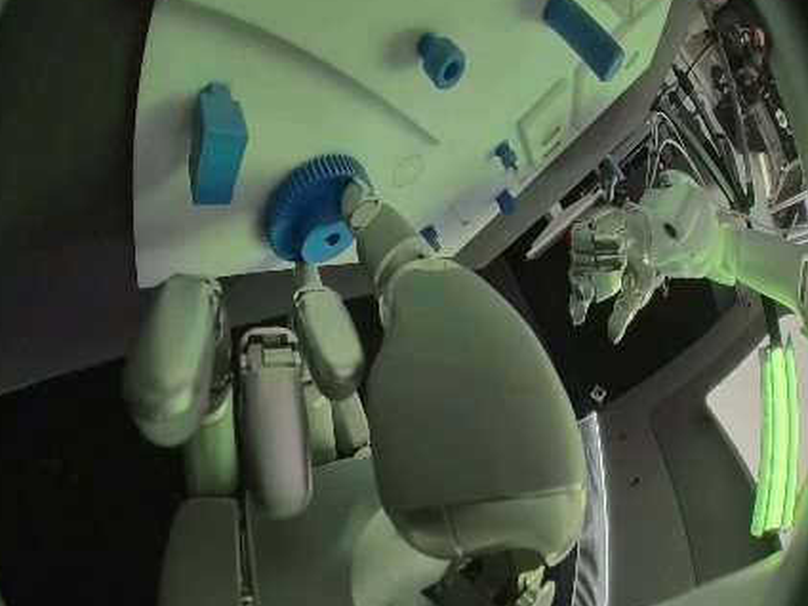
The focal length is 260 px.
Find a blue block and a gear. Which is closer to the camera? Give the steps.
Blue block: at (216, 140), depth ≈ 5.1 cm
Gear: at (317, 204), depth ≈ 11.2 cm
Depths: 5.1 < 11.2
Closer to the camera: blue block
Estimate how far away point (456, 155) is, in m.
0.17
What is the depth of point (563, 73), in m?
0.13
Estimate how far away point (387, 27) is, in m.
0.06
